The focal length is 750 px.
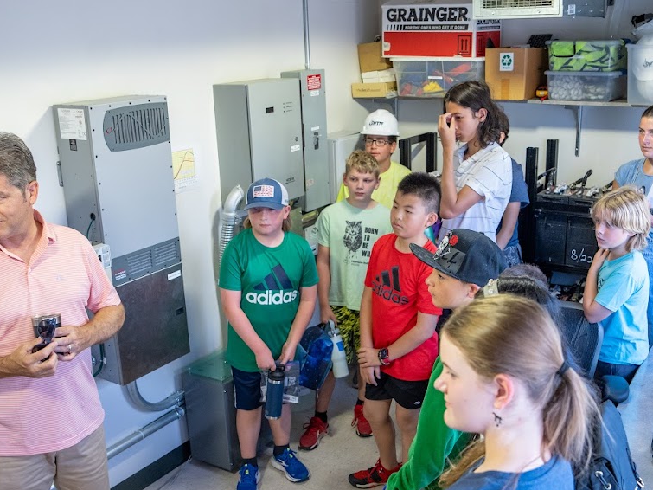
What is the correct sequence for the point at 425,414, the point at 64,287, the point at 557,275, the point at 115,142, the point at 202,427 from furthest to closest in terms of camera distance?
1. the point at 557,275
2. the point at 202,427
3. the point at 115,142
4. the point at 64,287
5. the point at 425,414

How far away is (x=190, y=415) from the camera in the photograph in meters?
3.89

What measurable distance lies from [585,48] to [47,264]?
10.4ft

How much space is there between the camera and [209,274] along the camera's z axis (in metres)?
4.00

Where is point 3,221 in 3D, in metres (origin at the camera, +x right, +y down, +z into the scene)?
(-1.01, -0.07, 2.37)

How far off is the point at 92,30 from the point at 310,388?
1941mm

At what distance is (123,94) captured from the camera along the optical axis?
3401 millimetres

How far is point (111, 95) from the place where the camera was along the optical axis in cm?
335

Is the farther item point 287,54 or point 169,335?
point 287,54

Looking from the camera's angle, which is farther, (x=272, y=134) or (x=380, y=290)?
(x=272, y=134)

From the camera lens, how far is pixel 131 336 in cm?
333

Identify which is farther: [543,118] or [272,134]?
[543,118]

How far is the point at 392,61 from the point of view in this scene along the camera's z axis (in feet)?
16.8

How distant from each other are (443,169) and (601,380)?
1340 mm

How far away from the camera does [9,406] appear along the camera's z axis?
2.47 metres

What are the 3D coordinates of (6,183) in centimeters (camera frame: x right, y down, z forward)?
(-99, -19, 235)

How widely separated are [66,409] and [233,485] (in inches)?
54.7

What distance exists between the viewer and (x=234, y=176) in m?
3.94

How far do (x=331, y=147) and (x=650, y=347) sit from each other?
225 centimetres

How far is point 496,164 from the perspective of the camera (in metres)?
3.72

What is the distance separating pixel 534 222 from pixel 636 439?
2.10m

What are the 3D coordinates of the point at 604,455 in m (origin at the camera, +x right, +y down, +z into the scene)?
(0.64, 0.49, 1.68)

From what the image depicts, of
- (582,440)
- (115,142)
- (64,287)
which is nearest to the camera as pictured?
(582,440)
